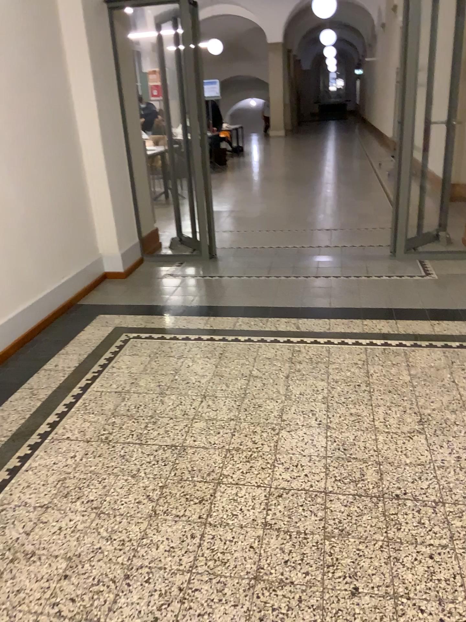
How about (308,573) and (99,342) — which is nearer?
(308,573)

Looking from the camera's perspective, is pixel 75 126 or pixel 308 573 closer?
pixel 308 573

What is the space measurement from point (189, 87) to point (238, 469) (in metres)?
3.46

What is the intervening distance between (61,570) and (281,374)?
1426mm

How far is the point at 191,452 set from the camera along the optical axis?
214 cm

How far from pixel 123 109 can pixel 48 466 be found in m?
3.39

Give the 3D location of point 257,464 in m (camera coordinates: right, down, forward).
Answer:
(0.10, 0.63, 2.05)

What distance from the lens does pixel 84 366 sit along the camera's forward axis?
9.51 ft

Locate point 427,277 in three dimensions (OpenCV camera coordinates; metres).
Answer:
(1.49, -0.21, 3.95)

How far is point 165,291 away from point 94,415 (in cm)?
168

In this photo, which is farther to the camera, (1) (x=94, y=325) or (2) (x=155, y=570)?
(1) (x=94, y=325)

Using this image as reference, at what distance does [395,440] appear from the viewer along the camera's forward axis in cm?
213

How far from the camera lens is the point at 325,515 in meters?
1.77

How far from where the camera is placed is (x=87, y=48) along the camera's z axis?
12.8 ft

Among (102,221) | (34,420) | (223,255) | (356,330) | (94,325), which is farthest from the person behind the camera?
(223,255)

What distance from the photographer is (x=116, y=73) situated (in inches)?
173

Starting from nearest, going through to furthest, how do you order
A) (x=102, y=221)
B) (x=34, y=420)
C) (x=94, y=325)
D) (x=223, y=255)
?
(x=34, y=420) → (x=94, y=325) → (x=102, y=221) → (x=223, y=255)

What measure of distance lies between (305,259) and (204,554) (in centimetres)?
315

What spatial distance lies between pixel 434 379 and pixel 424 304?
3.36 feet

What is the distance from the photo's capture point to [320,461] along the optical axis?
2.04 metres

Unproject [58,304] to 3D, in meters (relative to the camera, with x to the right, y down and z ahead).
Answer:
(-1.26, 0.00, 3.73)

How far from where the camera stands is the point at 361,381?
259cm

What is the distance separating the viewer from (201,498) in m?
1.89
